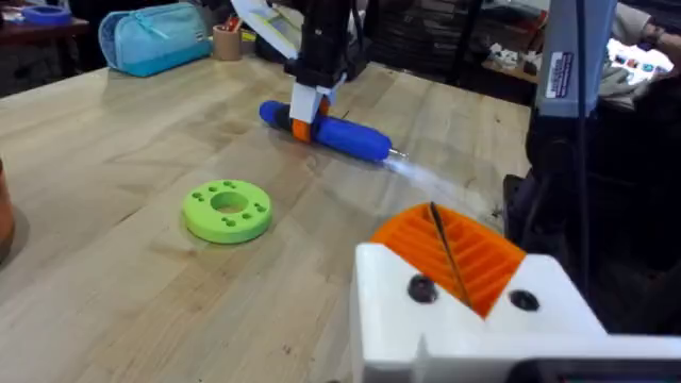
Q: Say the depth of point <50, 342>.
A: about 0.283 m
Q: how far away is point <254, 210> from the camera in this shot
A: about 0.410 m
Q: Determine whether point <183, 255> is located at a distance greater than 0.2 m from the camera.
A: yes
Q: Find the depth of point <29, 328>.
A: about 0.288 m
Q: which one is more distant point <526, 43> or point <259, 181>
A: point <526, 43>
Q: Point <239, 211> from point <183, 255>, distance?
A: about 0.079 m
